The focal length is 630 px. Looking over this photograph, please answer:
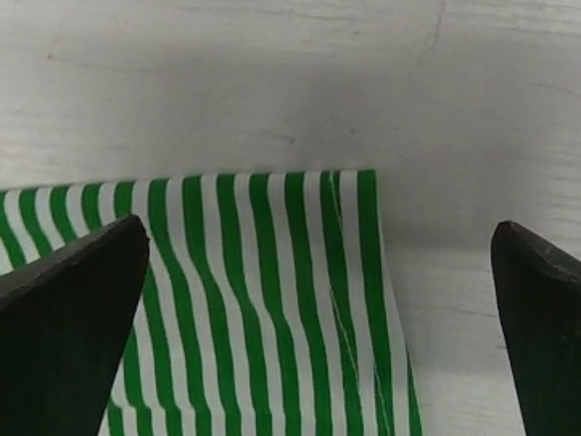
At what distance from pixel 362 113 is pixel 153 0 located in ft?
0.195

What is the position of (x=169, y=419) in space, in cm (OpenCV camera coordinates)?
(-3.8, 6.4, 21.1)

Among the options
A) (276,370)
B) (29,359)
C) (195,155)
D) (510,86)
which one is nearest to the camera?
(29,359)

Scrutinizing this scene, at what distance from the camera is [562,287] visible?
0.099 m

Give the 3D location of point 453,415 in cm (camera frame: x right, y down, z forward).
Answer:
(4.9, 5.9, 19.0)

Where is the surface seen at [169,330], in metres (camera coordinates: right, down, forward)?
(-0.036, 0.033, 0.196)

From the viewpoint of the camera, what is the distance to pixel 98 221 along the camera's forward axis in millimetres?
185

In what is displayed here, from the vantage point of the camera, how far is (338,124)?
160 millimetres

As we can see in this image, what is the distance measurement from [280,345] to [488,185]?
77 mm

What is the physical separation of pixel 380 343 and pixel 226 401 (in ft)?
0.176

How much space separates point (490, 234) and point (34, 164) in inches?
5.00

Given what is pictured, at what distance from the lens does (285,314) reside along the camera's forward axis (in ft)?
0.612

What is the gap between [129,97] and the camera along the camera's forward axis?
16.8 centimetres

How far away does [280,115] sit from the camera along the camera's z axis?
16.2 cm

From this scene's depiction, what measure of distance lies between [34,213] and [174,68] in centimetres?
6.3

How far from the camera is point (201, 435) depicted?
210 millimetres

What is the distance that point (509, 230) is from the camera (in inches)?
5.24

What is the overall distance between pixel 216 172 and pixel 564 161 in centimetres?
9.1

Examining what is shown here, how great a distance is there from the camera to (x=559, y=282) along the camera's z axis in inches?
3.98

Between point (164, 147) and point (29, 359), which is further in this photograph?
point (164, 147)

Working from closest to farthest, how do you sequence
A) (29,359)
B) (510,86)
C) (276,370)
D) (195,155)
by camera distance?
(29,359)
(510,86)
(195,155)
(276,370)

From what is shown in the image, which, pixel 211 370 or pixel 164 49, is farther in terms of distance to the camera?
pixel 211 370

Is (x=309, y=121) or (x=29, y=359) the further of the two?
(x=309, y=121)
